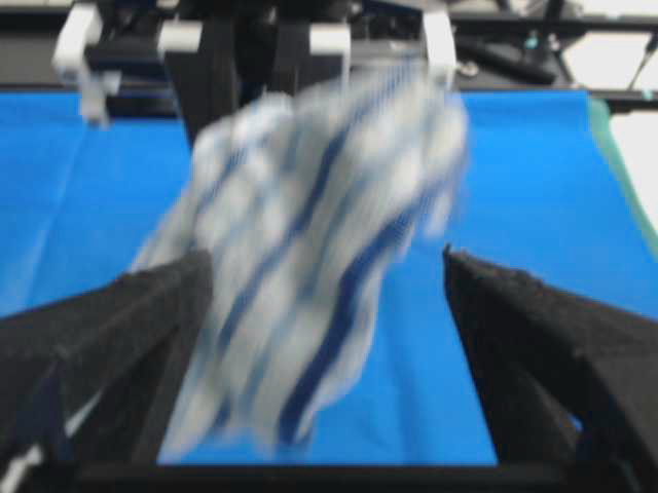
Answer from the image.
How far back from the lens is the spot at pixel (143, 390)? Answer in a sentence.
The spot at pixel (143, 390) is at a depth of 133 mm.

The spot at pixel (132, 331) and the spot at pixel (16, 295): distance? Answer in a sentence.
A string stretched from the spot at pixel (132, 331) to the spot at pixel (16, 295) would measure 421 mm.

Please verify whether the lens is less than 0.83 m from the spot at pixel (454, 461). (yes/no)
yes

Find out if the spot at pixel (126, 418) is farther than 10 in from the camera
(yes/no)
no

